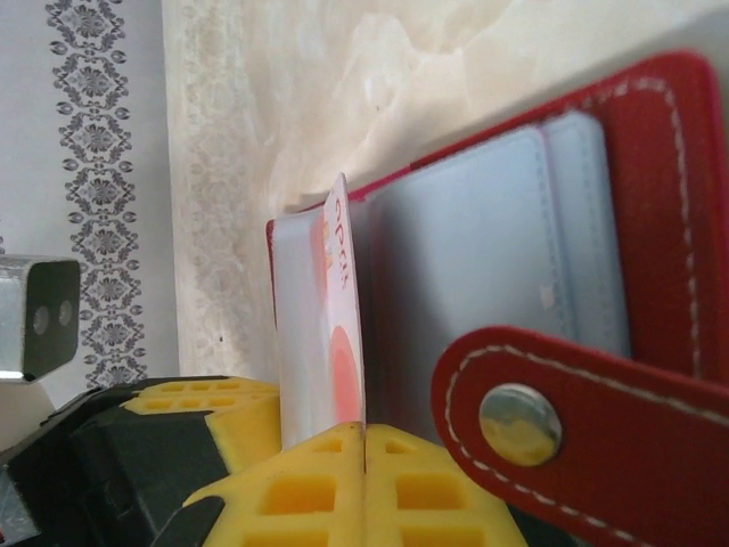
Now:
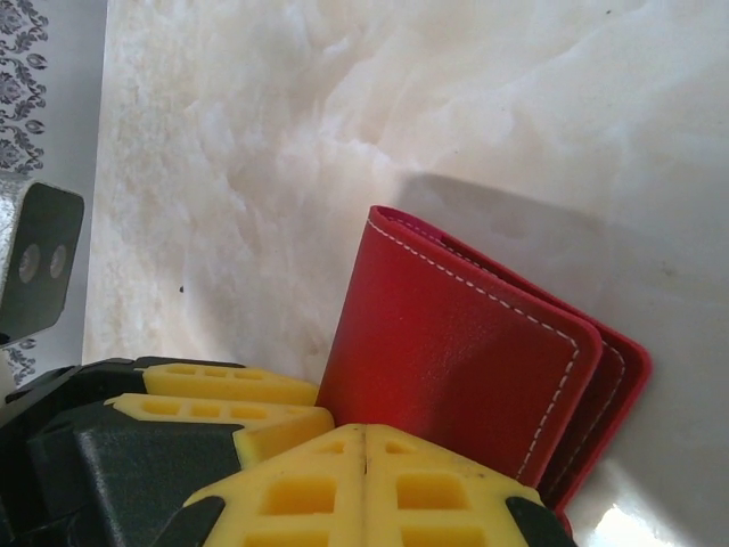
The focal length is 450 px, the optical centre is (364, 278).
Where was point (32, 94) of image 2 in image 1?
[125, 192]
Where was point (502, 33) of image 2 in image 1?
[337, 126]
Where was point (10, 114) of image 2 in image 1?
[111, 211]
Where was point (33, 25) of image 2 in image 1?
[121, 140]
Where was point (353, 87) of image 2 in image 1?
[280, 171]
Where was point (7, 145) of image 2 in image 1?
[111, 235]
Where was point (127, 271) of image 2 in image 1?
[195, 326]
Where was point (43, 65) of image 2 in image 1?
[131, 168]
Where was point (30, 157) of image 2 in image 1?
[128, 241]
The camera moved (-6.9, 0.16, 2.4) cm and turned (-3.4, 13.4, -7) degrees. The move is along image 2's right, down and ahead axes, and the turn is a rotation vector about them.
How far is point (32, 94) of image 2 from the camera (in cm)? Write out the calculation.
In image 1: (125, 192)
Lens distortion: small
Without the rotation = (125, 192) rotated by (3.4, -13.4, 7) degrees = (-20, 105)
Shift in x = -20 − 32 = -52 px
Pixels from centre = -20 − 364 = -384 px
Depth = (focal length × move right − pixels from centre × move ahead) ÷ shift = (450 × (-6.9) − (-384) × 2.4) ÷ (-52) = (-3105 − (-921.6)) ÷ (-52) = -2183.4 ÷ (-52) = 42.0 cm
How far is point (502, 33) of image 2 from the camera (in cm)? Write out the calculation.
In image 1: (337, 126)
Lens distortion: small
Without the rotation = (337, 126) rotated by (3.4, -13.4, 7) degrees = (248, 80)
Shift in x = 248 − 502 = -254 px
Pixels from centre = 248 − 364 = -116 px
Depth = (focal length × move right − pixels from centre × move ahead) ÷ shift = (450 × (-6.9) − (-116) × 2.4) ÷ (-254) = (-3105 − (-278.4)) ÷ (-254) = -2826.6 ÷ (-254) = 11.1 cm
